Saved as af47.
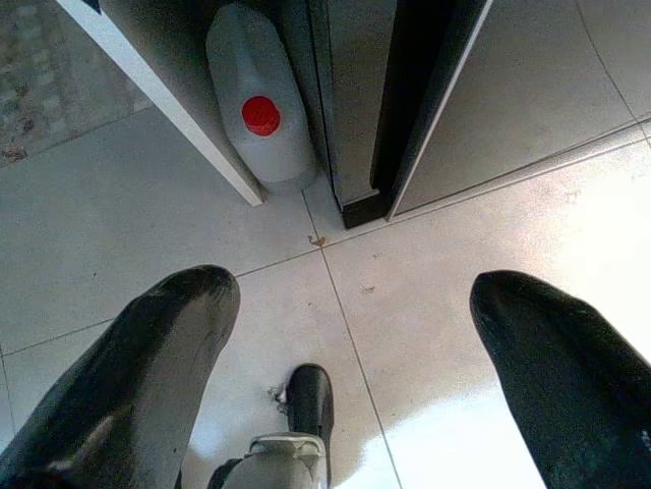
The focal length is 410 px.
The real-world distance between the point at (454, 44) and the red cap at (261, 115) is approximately 29.7 cm.
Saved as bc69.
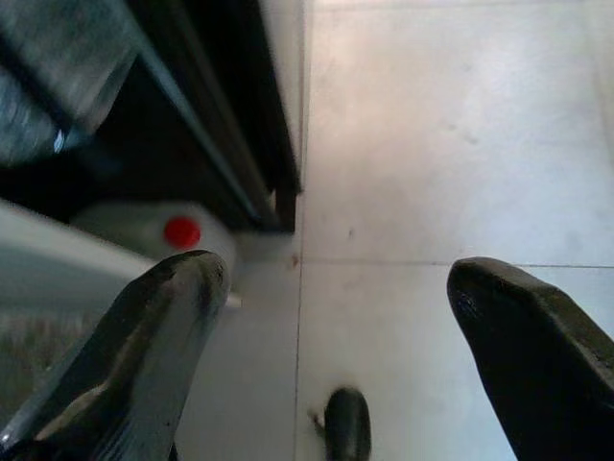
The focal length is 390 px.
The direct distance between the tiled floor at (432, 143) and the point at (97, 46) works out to 62.4 cm.
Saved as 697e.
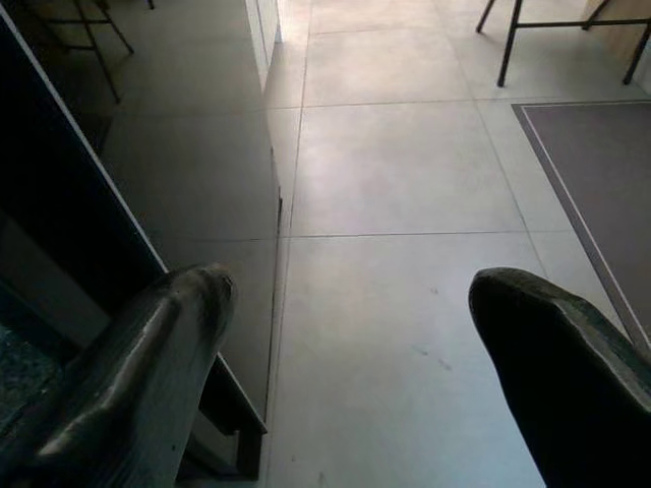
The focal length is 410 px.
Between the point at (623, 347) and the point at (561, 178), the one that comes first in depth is the point at (623, 347).
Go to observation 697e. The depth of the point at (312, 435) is 71.8 cm.
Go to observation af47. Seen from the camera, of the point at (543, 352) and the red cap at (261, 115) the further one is the red cap at (261, 115).
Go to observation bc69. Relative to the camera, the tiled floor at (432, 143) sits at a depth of 71.8 cm.
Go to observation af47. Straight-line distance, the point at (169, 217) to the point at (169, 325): 68.8 cm.
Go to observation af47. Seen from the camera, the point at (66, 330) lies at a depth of 70.9 cm.
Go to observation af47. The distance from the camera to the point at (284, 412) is 65.4 cm.
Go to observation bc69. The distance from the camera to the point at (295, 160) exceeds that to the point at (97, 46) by 38.0 cm.
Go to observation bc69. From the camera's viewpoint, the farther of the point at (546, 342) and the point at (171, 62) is the point at (171, 62).
